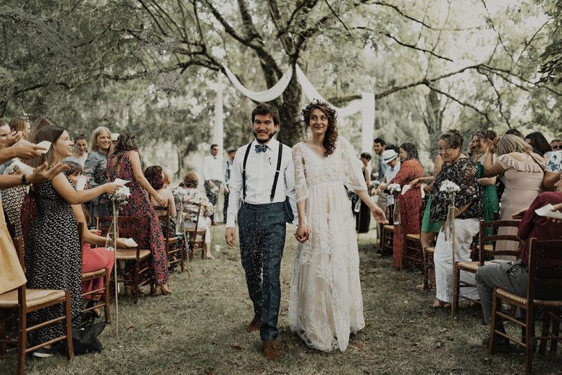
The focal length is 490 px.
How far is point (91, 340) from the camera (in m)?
4.332
